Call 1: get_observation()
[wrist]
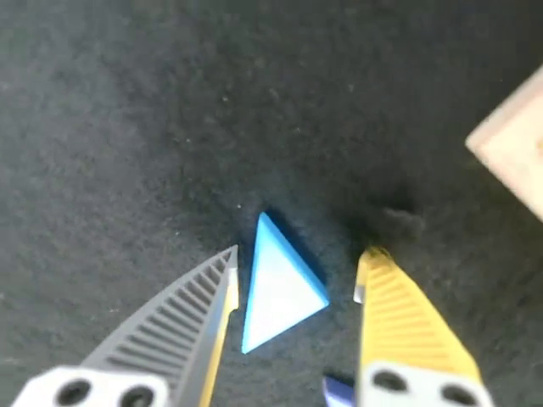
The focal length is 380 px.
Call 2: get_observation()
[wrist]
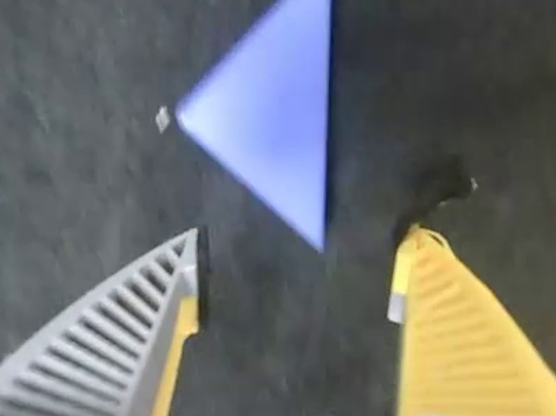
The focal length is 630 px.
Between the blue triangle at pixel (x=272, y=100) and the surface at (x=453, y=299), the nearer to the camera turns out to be the surface at (x=453, y=299).
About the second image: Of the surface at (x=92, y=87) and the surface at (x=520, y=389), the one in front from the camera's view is the surface at (x=520, y=389).
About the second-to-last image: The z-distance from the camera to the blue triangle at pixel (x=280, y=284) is 0.11 m.
